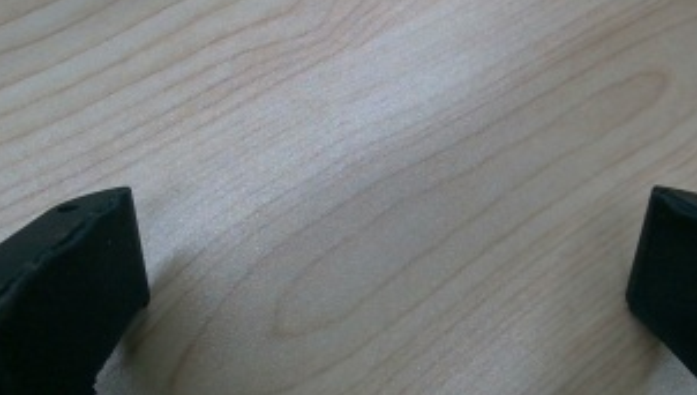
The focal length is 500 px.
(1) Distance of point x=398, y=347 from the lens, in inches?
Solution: Looks like 3.6 in.
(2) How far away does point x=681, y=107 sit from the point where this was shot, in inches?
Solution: It's roughly 4.5 in from the lens.
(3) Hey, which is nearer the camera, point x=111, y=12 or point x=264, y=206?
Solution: Point x=264, y=206, I think.
